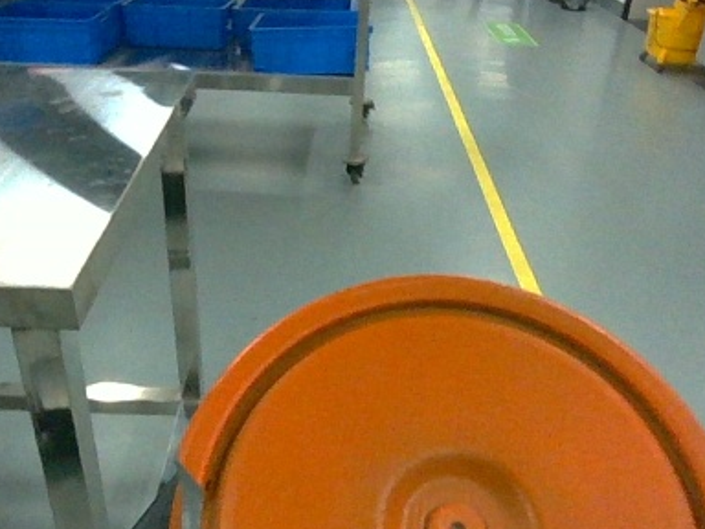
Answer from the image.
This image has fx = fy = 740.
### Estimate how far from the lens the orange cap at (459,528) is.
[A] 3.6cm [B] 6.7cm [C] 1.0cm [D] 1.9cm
[B] 6.7cm

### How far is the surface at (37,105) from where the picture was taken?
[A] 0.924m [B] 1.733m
[A] 0.924m

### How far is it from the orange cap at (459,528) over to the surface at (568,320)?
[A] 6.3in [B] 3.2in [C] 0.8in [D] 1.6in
[C] 0.8in

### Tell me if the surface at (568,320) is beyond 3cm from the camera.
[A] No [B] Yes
[B] Yes

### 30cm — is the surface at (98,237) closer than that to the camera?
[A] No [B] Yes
[A] No

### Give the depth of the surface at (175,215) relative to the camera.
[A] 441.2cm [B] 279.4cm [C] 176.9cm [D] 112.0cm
[D] 112.0cm

